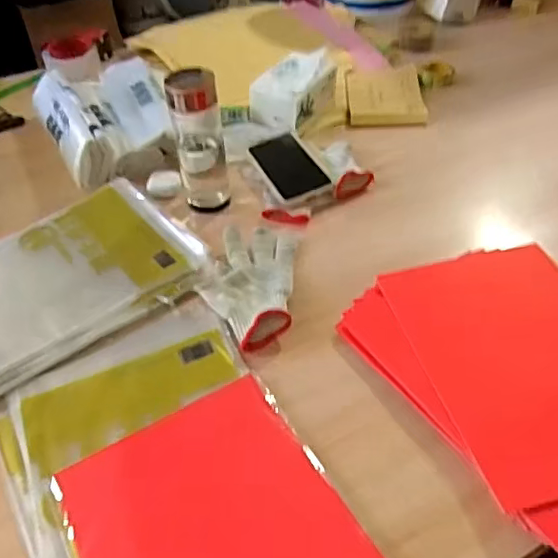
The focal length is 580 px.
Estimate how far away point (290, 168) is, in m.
0.861
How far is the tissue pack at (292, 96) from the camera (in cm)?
96.9
